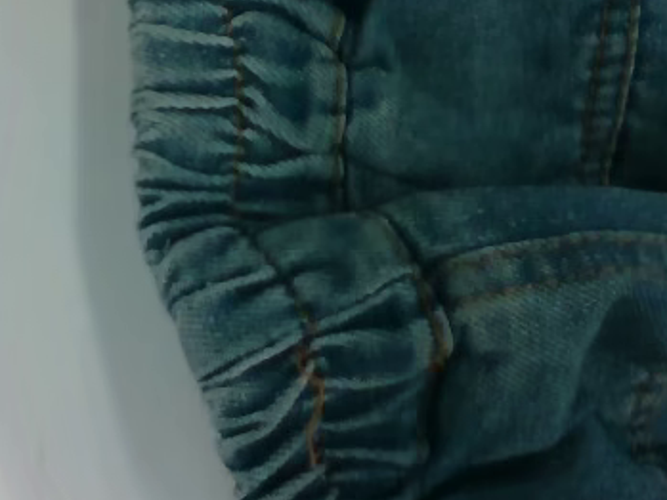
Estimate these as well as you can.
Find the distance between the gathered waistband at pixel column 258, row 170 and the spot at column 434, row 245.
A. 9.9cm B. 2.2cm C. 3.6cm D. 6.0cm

C

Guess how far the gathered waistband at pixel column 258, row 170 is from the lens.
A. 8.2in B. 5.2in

A

